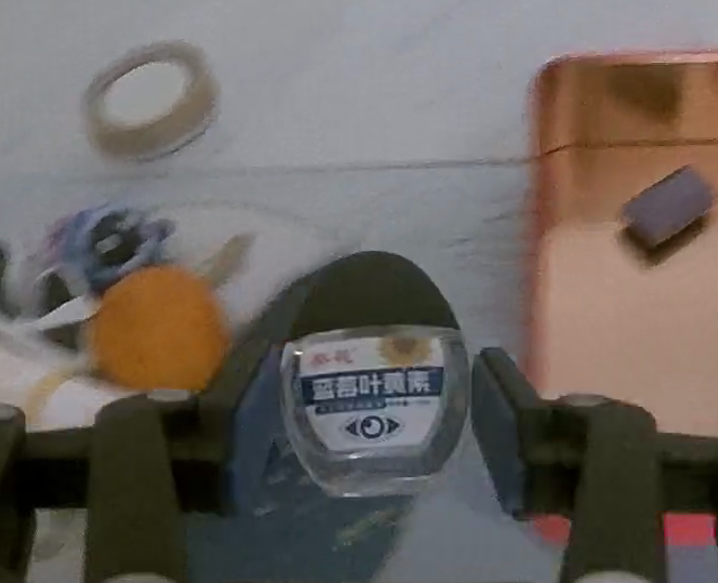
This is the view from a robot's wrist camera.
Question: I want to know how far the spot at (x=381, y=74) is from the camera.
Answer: 42cm

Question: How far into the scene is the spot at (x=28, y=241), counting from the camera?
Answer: 40cm

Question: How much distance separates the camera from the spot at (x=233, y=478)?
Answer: 10cm

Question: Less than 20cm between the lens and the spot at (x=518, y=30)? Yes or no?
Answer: no

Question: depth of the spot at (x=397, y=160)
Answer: 38cm

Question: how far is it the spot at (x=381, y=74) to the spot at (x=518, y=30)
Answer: 8cm

